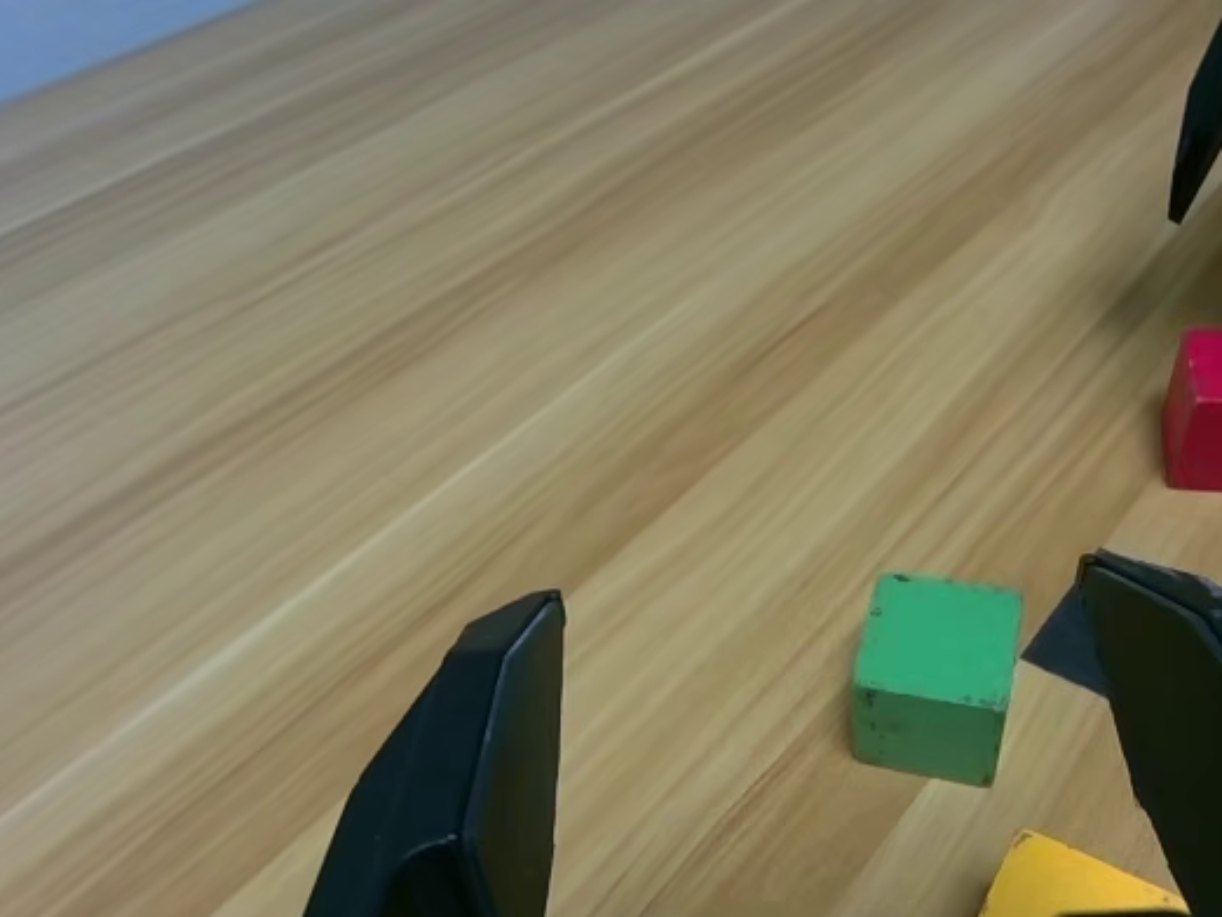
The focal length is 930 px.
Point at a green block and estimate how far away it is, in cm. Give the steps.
Pixel: (932, 685)
Edges: (915, 773), (952, 582)
Size in the image = sqrt((952 - 915)**2 + (773 - 582)**2) = 195 px
Actual size ~ 5.3 cm
Depth = focal length * actual size / size in the image = 930 * 5.3 / 195 = 25.3 cm
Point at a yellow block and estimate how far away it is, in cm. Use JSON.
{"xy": [1047, 880], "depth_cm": 19.8}
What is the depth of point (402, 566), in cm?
34.0
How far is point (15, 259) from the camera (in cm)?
53.7
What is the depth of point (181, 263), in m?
0.51
